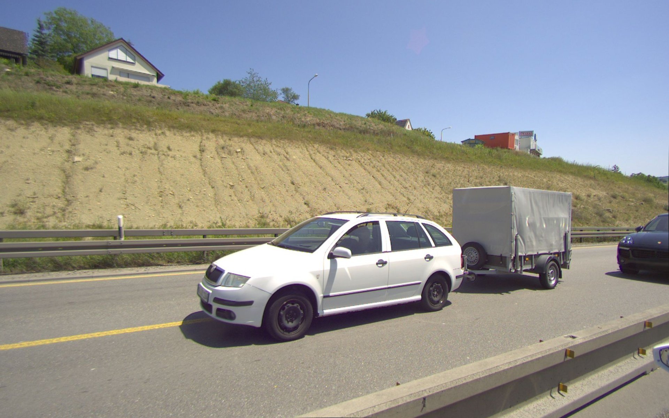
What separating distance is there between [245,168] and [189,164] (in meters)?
2.60

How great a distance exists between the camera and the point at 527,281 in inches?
295

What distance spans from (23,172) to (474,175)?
91.5ft

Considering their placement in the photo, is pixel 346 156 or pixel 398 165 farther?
pixel 398 165

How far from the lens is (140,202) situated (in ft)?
42.0

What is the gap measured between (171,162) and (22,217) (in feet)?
19.4

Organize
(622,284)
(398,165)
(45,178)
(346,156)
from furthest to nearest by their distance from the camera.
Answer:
1. (398,165)
2. (346,156)
3. (45,178)
4. (622,284)

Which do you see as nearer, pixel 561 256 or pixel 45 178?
pixel 561 256

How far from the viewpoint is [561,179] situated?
125ft

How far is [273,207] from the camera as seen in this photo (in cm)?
1521

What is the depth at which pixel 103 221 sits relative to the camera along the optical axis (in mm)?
11370

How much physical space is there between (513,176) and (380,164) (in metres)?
16.0

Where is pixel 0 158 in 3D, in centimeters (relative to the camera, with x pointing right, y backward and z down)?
(-1214, -1236, -183)

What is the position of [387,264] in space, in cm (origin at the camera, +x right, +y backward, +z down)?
(69, -468, 69)

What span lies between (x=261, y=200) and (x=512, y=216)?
10766 millimetres

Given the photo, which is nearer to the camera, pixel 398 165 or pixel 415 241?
pixel 415 241

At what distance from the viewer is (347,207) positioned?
56.9 ft

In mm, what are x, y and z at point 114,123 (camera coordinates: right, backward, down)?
(-10850, -16695, -4131)

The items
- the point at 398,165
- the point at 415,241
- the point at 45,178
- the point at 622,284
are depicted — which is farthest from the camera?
the point at 398,165

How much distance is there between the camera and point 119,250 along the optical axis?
785cm

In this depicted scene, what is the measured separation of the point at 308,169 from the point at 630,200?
42431 millimetres

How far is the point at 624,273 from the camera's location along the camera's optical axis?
28.7 ft

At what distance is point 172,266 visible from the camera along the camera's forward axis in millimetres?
7991
